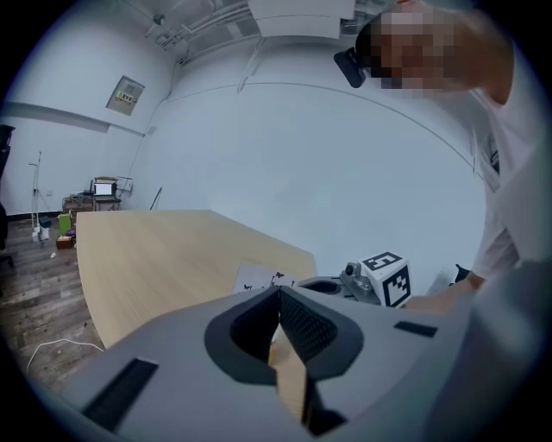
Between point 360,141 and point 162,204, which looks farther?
point 162,204

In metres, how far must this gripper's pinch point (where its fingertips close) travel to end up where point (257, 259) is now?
0.50

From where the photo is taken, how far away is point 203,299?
267 millimetres

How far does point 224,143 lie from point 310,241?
3.783ft

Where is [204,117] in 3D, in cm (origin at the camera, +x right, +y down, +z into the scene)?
(-79.3, -114.3, 110.5)

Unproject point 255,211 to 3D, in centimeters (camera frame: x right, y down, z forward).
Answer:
(-16.9, -8.1, 104.1)

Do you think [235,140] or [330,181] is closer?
[330,181]

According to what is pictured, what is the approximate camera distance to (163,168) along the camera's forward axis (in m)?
1.33

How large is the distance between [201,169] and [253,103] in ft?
2.68

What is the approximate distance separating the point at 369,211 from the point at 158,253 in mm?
1172

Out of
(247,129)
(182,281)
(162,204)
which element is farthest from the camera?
(162,204)

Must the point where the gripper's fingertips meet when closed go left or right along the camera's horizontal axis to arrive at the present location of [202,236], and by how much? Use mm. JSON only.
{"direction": "left", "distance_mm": 381}

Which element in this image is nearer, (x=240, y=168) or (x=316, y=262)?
(x=316, y=262)

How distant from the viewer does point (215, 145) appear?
43.01 inches

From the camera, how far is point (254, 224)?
3.455 feet

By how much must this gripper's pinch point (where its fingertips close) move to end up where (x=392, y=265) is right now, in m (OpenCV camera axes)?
(0.168, 0.014, 0.042)

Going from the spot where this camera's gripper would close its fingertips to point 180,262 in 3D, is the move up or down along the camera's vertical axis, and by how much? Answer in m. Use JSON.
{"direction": "down", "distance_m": 0.082}

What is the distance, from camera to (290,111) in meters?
0.88

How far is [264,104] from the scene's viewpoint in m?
0.93

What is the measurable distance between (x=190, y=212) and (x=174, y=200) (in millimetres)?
729

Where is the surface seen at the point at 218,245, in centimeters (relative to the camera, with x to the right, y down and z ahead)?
(-26.9, 11.5, 57.0)

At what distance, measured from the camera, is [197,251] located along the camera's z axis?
0.46m

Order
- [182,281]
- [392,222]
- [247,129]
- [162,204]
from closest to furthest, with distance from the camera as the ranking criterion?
[182,281]
[392,222]
[247,129]
[162,204]

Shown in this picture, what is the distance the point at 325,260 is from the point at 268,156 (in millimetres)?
920

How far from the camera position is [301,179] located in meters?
0.92

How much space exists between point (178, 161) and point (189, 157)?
0.636ft

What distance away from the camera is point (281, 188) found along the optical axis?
0.97 meters
